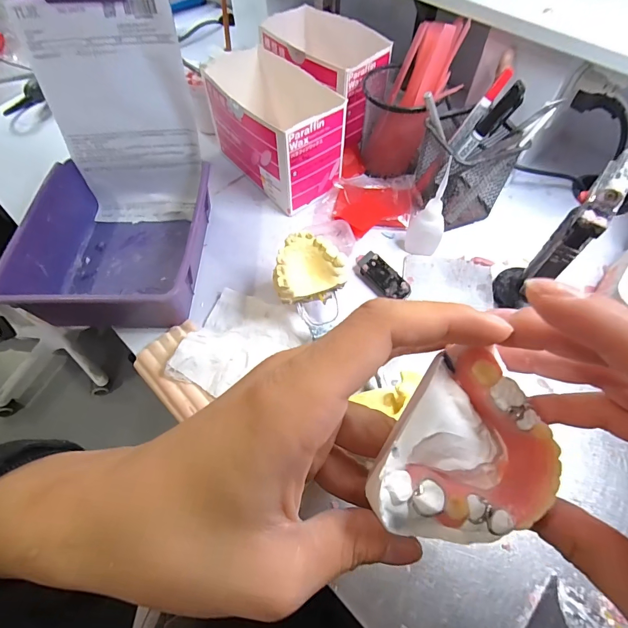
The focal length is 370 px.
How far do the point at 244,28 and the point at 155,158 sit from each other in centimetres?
38.3

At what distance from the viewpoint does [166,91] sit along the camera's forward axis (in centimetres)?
34.5

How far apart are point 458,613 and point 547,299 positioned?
25.6 centimetres

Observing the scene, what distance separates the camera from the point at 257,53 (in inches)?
17.39

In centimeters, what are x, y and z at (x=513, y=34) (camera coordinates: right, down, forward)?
(19.0, -26.6, 35.5)

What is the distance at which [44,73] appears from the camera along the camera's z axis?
0.34 m

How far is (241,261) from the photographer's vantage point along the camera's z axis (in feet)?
1.34

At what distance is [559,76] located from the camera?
1.168 feet

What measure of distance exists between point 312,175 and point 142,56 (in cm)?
18.7

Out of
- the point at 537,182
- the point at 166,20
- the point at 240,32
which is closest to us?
the point at 166,20

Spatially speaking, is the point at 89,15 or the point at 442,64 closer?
the point at 89,15

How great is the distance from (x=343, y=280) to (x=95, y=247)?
28.6cm

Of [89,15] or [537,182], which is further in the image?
[537,182]

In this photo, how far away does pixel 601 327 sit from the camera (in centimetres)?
9.3

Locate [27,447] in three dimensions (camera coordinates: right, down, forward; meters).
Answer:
(-0.116, 0.054, 0.151)

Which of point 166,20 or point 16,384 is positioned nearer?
point 166,20

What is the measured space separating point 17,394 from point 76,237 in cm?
105.7

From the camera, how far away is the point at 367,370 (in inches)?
4.45

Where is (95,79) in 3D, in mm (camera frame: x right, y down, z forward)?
(-200, -215, 342)

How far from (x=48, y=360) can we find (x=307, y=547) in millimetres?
1383

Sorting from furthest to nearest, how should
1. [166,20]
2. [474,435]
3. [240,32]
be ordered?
[240,32] > [166,20] > [474,435]

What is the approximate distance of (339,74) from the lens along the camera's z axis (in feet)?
1.35

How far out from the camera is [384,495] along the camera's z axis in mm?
119
